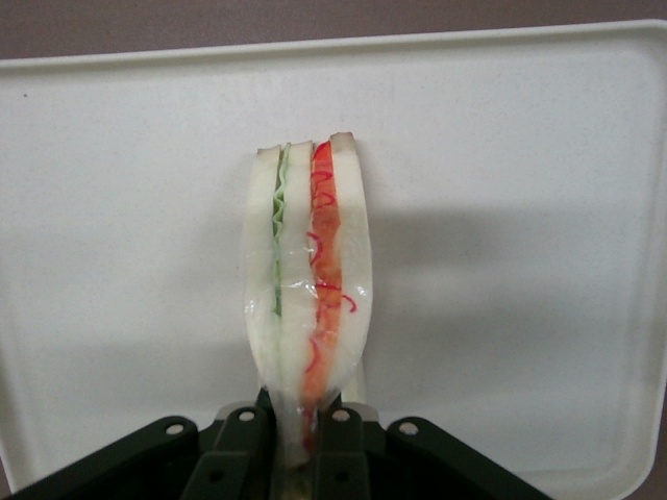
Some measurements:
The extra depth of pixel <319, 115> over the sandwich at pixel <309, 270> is 5 cm.
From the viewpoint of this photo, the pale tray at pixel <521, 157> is 21 cm away.
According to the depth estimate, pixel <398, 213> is 21 cm from the camera.
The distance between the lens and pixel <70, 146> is 20 cm.
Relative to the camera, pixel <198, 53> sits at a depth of 19 cm.
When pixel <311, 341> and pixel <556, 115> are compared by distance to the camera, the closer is pixel <311, 341>.
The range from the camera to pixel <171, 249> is 22 cm.
